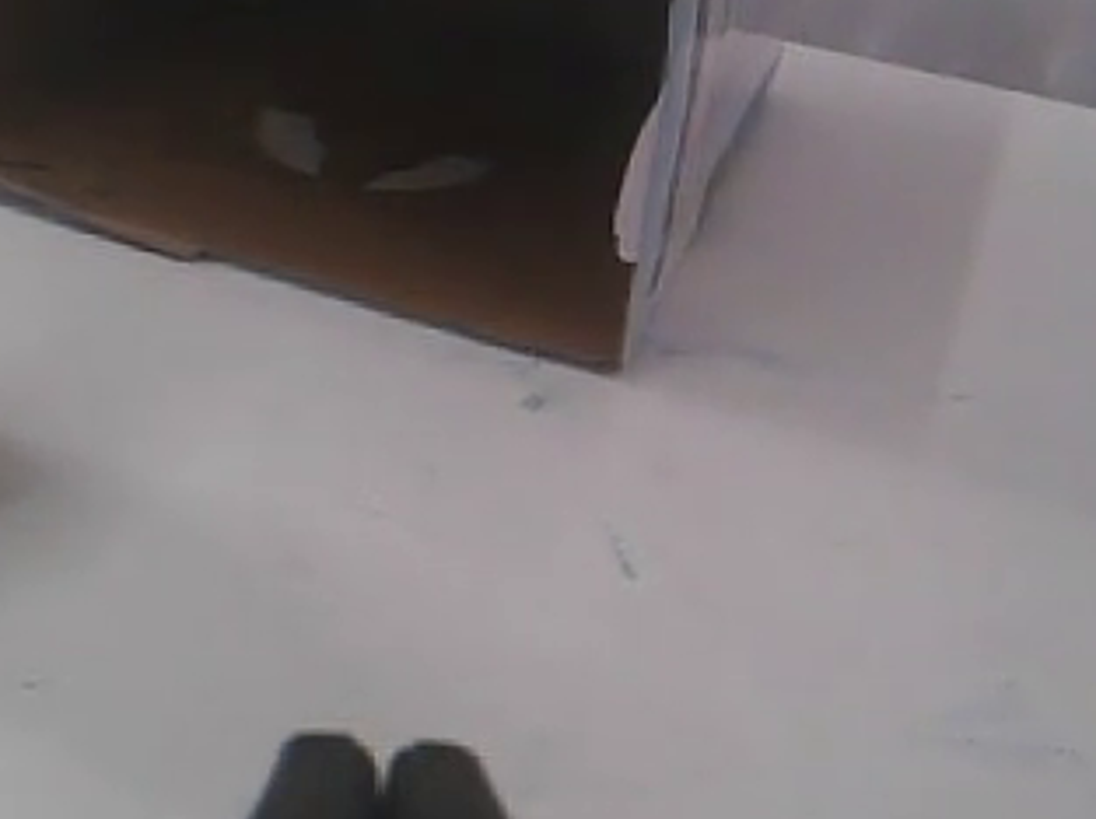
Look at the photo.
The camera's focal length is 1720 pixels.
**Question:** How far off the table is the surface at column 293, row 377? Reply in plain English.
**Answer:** Measured up from the table, the surface at column 293, row 377 is at 0.0cm.

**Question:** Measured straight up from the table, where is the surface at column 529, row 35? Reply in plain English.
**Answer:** The surface at column 529, row 35 is 1.6cm above the table.

